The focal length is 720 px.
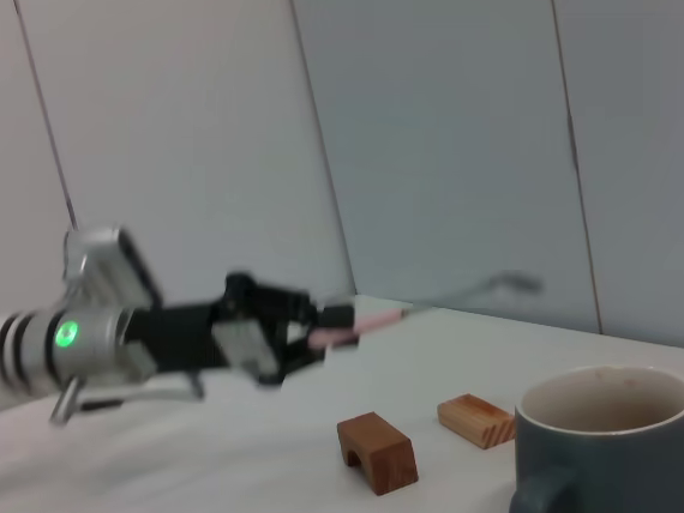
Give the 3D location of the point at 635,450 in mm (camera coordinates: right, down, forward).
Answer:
(118, 78, 294)

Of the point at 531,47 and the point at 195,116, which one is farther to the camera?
the point at 195,116

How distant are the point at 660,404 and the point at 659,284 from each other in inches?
11.53

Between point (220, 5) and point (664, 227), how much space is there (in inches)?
23.68

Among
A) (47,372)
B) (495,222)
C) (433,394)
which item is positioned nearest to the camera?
(47,372)

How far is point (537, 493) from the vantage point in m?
0.29

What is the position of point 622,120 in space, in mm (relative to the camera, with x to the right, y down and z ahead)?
(227, -111, 592)

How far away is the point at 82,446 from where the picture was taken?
0.64m

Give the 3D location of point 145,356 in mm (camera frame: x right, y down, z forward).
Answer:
(-134, 69, 500)

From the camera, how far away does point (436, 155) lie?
794mm

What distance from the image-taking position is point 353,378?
683 millimetres

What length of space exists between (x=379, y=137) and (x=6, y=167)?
1.389ft

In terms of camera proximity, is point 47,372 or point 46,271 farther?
point 46,271

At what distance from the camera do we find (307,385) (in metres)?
0.69

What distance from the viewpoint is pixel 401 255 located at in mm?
902

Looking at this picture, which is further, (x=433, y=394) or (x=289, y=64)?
(x=289, y=64)

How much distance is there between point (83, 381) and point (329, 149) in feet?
1.78

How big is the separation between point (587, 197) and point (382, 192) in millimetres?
305

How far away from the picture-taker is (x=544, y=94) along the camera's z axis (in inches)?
25.59

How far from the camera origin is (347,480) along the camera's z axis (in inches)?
19.17

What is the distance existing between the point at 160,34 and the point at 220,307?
52.6 centimetres

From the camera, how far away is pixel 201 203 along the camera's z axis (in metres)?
0.92

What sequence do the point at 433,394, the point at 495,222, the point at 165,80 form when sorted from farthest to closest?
the point at 165,80 > the point at 495,222 > the point at 433,394
